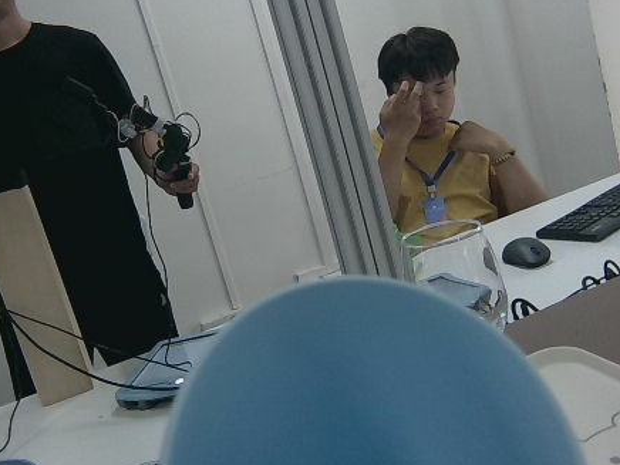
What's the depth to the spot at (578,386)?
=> ~23.9 inches
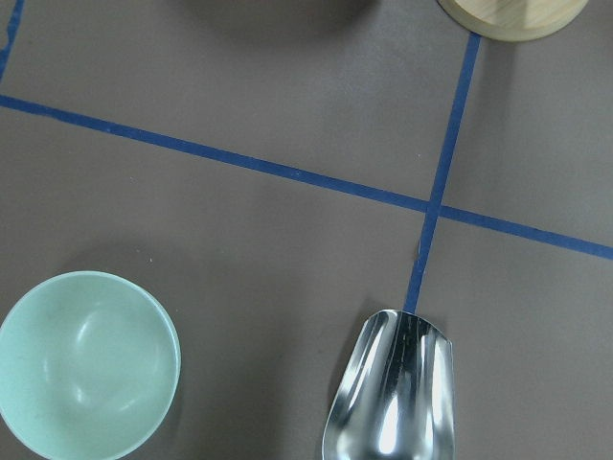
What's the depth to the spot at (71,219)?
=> ~15.0 inches
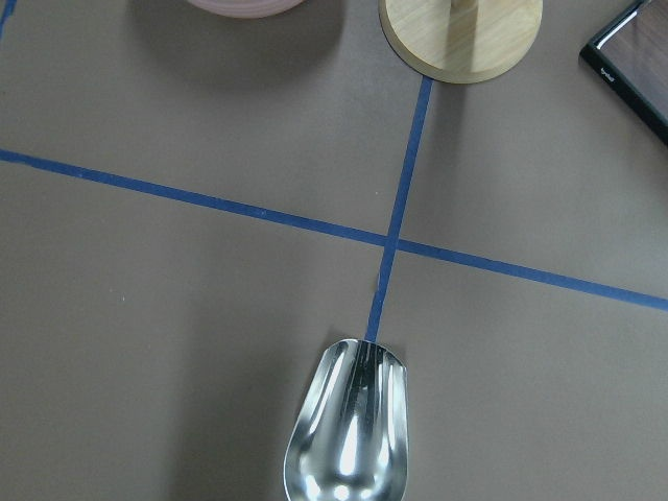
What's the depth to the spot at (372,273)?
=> ~16.9 inches
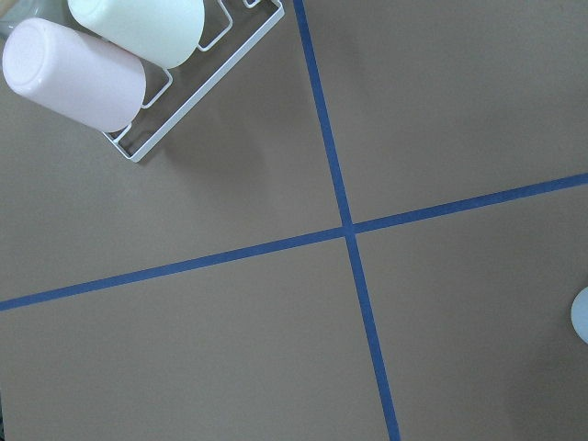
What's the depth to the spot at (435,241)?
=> ~15.8 inches
